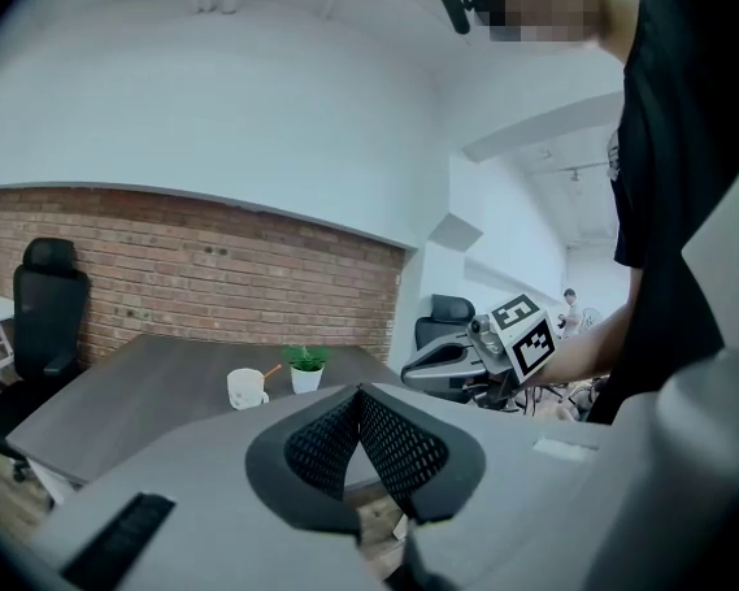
> What's the depth of the cup at (246, 391) in this frame in centimetres? A rough figure will do. Write numbers in words.
Forty-four centimetres.
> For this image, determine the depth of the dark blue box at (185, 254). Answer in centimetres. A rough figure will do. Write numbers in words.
No dark blue box visible.
